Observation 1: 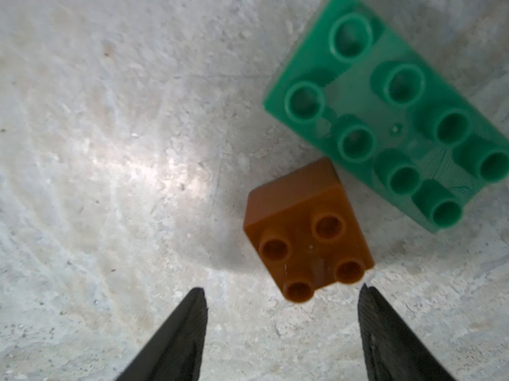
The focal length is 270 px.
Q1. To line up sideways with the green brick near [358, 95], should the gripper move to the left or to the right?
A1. right

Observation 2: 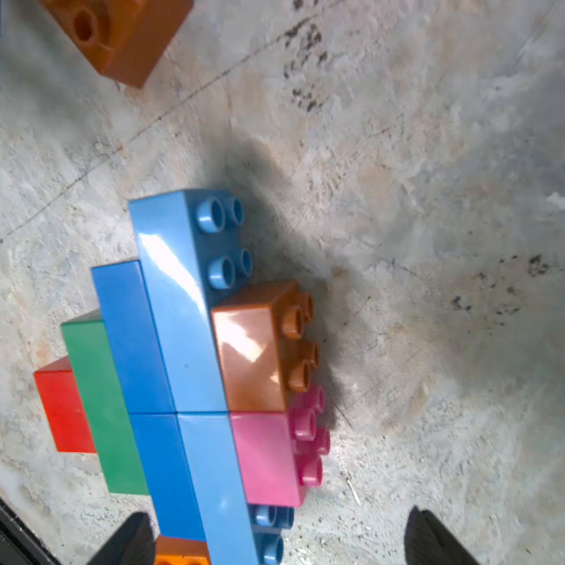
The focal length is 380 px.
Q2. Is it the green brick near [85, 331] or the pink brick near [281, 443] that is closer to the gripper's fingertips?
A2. the pink brick

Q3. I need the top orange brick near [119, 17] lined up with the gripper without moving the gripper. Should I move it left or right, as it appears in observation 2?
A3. right

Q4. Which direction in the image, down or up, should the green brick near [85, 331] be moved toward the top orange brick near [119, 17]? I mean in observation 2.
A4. up

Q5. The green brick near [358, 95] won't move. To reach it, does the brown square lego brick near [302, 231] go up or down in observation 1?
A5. up

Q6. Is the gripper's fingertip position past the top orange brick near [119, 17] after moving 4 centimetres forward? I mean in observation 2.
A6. no

